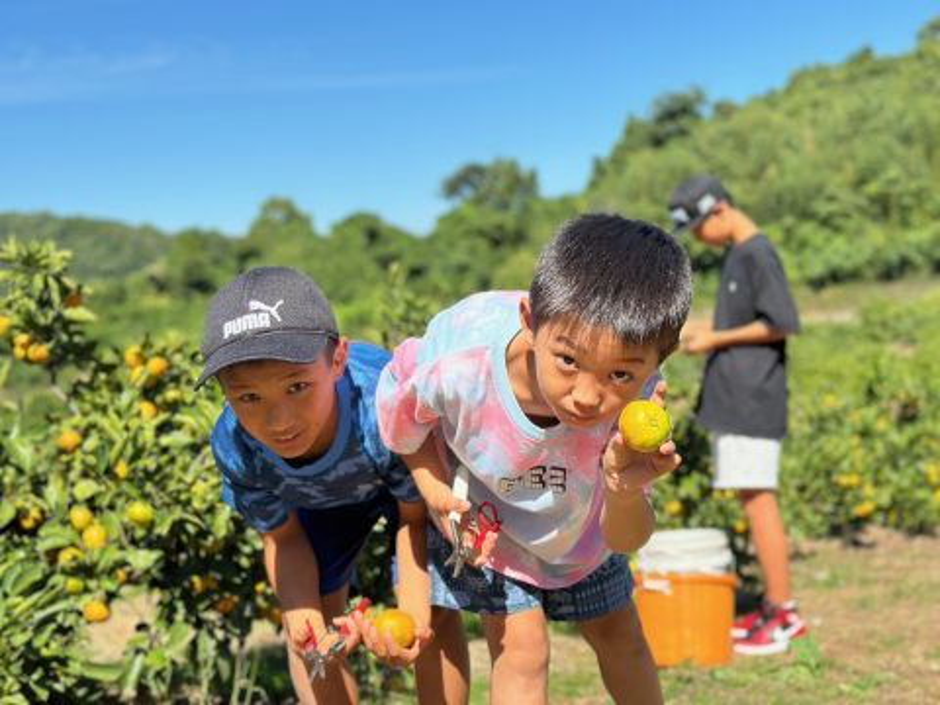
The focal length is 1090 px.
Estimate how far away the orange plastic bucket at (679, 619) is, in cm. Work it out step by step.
Endpoints: (635, 598), (734, 598)
Real size ≈ 29.5 cm
Apparent size = 734 - 635 = 99 px
Depth = focal length × real size / apparent size = 1090 × 29.5 / 99 = 324.8 cm
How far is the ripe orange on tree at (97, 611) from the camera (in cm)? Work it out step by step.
Endpoints: (82, 610), (110, 610)
Real size ≈ 6.5 cm
Apparent size = 110 - 82 = 28 px
Depth = focal length × real size / apparent size = 1090 × 6.5 / 28 = 253.0 cm
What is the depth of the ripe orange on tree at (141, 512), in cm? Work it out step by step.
Endpoints: (126, 514), (154, 514)
Real size ≈ 6.4 cm
Apparent size = 154 - 126 = 28 px
Depth = focal length × real size / apparent size = 1090 × 6.4 / 28 = 249.1 cm
